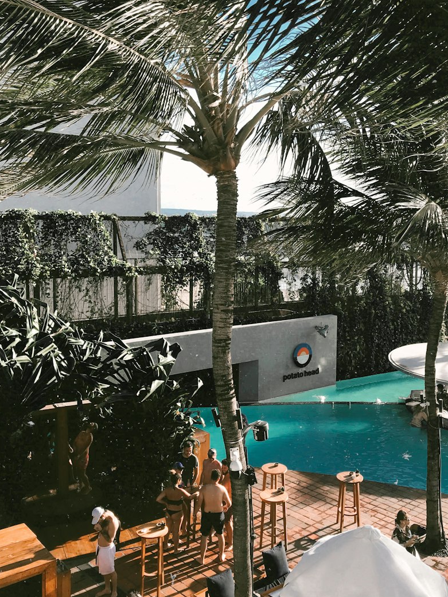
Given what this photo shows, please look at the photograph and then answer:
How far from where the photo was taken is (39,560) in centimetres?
778

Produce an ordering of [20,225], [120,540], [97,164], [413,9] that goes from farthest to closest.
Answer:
[20,225]
[120,540]
[97,164]
[413,9]

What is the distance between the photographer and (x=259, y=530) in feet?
35.9

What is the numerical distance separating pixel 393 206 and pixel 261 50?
812 cm

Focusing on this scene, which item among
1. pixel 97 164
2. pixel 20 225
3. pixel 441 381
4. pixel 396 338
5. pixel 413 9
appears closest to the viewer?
pixel 413 9

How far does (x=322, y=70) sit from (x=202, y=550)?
9304 millimetres

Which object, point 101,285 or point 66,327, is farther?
point 101,285

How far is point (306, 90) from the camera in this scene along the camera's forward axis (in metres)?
2.17

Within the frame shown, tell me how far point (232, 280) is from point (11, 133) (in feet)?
9.48

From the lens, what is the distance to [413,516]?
462 inches

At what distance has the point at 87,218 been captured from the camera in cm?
1846

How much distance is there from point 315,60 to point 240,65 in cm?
182

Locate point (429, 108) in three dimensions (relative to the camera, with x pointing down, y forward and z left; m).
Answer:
(-0.82, 2.48, -0.89)

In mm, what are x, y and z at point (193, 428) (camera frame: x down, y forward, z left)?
(2523, 11329, 596)

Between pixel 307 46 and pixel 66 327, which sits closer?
pixel 307 46

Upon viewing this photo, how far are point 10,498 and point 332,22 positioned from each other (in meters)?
9.90

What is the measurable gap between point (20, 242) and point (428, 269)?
11835 mm

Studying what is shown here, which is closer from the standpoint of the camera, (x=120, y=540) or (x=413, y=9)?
(x=413, y=9)

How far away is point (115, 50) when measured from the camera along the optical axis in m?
4.47

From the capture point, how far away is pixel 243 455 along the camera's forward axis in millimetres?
7094

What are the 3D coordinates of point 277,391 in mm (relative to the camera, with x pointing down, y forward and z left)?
(3579, 22234, -2071)

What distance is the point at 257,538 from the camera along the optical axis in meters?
10.9

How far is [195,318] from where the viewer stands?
20.9m
